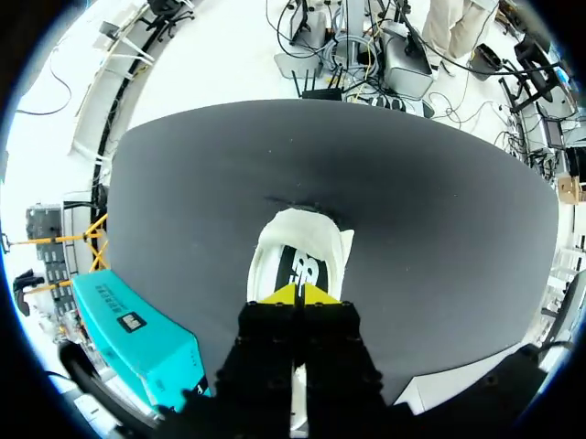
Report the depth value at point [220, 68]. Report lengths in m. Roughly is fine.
1.13 m
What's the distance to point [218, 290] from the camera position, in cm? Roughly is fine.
26 cm
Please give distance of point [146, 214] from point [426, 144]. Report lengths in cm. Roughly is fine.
49 cm
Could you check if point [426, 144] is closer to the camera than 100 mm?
nope
